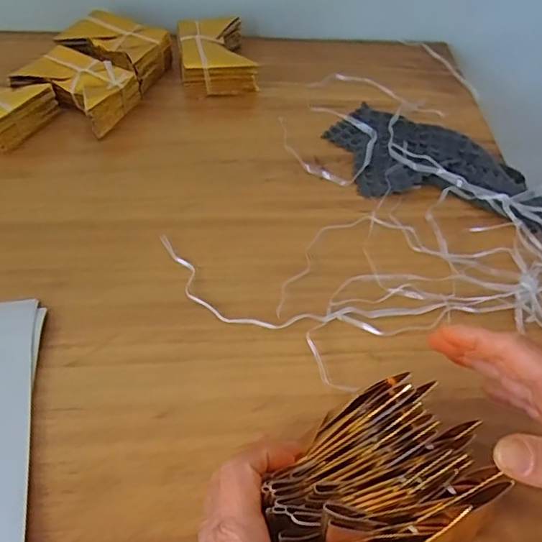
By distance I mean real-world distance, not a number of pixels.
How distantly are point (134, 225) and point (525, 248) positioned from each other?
1.122 ft

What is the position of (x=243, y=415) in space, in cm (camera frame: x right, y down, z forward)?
(-1.9, 10.1, 37.0)

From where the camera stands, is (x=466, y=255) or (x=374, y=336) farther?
(x=466, y=255)

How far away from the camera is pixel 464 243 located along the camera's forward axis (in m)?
0.476

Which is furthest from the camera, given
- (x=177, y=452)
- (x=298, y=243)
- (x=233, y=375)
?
(x=298, y=243)

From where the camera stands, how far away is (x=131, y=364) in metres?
0.385

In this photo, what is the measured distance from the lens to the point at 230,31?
2.010 feet

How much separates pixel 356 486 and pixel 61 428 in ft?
0.652

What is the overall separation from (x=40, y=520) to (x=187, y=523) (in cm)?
9.0

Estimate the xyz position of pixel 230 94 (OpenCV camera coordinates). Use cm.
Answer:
(-4.4, -19.2, 57.4)

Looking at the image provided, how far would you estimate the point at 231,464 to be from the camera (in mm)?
280

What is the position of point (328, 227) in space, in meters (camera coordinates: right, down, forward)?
(0.051, -0.039, 0.473)

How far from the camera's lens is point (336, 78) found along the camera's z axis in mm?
609

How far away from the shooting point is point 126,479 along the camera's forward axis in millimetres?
338

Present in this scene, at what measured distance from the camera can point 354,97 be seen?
23.00 inches

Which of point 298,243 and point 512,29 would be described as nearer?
point 298,243

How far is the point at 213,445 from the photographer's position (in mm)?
355

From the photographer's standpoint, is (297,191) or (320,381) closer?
(320,381)

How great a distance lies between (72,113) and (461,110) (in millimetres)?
424

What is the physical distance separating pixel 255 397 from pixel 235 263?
121 millimetres

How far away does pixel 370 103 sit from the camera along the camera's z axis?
0.578 m

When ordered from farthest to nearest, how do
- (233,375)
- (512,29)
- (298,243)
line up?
(512,29) > (298,243) > (233,375)

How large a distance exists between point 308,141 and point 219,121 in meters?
0.096
